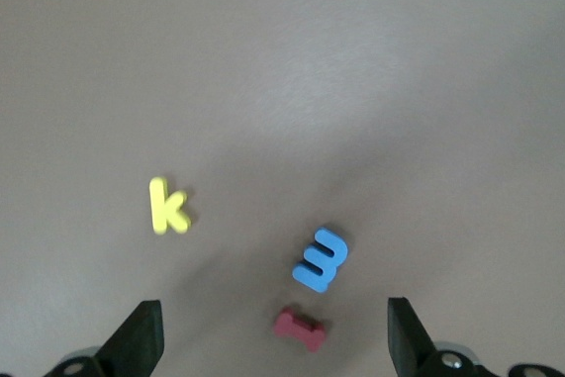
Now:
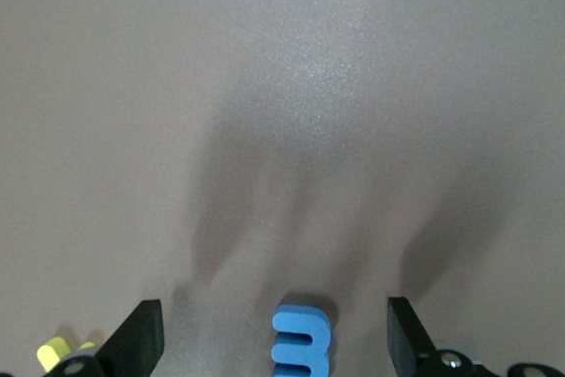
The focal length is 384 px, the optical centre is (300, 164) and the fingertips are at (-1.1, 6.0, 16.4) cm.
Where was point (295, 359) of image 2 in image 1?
[318, 262]
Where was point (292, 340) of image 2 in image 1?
[321, 250]
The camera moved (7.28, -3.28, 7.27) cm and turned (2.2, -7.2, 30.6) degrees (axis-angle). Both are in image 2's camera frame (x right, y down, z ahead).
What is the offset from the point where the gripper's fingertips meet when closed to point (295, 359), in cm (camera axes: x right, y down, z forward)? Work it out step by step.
In image 1: (318, 262)
Lens distortion: small
Without the rotation = (318, 262) rotated by (-2.2, 7.2, -30.6) degrees = (418, 243)
Disparity in x = 418 - 295 = 123 px
Pixels from centre = 418 - 300 = 118 px
Depth = (focal length × move right - pixels from centre × move ahead) / disparity = (384 × 7.28 - 118 × 7.27) / 123 = (2795.52 - 857.86) / 123 = 1937.66 / 123 = 15.8 cm
Right of the camera = (x - centre x) × depth / focal length = (295 - 300) × 15.8 / 384 = -0.2 cm
Down from the camera = (y - centre y) × depth / focal length = (359 - 164) × 15.8 / 384 = 8.0 cm
From the fingertips = (right, down, depth) - fingertips = (-0.2, 8.0, 15.8) - (-1.1, 6.0, 16.4) = (0.9, 2.0, -0.6) cm
Between the fingers? no
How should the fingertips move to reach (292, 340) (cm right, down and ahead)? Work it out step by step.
In image 1: (321, 250)
Lens distortion: small
Without the rotation = (321, 250) rotated by (-2.2, 7.2, -30.6) degrees = (414, 231)
Disparity in x = 414 - 292 = 122 px
Pixels from centre = 414 - 300 = 114 px
Depth = (focal length × move right - pixels from centre × move ahead) / disparity = (384 × 7.28 - 114 × 7.27) / 122 = (2795.52 - 828.78) / 122 = 1966.74 / 122 = 16.1 cm
Right of the camera = (x - centre x) × depth / focal length = (292 - 300) × 16.1 / 384 = -0.3 cm
Down from the camera = (y - centre y) × depth / focal length = (340 - 164) × 16.1 / 384 = 7.4 cm
From the fingertips = (right, down, depth) - fingertips = (-0.3, 7.4, 16.1) - (-1.1, 6.0, 16.4) = (0.8, 1.4, -0.3) cm
Between the fingers? maybe
